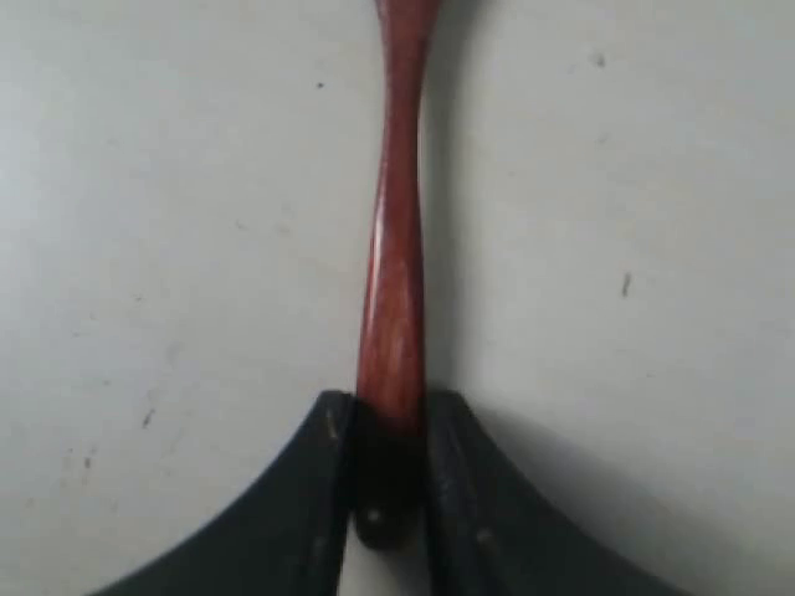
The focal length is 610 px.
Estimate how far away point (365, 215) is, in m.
0.136
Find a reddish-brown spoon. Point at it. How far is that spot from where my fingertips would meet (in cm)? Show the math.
Where the fingertips would meet: pixel (392, 435), depth: about 12.0 cm
Reddish-brown spoon: pixel (390, 384), depth: about 11.1 cm
Forward = object depth - fingertip depth = 11.1 - 12.0 = -0.9 cm
Right of the fingertips: about 0.0 cm
Down from the fingertips: about -1.2 cm
Total distance = sqrt(forward^2 + right^2 + down^2) = sqrt((-0.9)^2 + 0.0^2 + (-1.2)^2) = 1.5 cm
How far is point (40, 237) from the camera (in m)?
0.131
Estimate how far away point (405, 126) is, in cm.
12.4
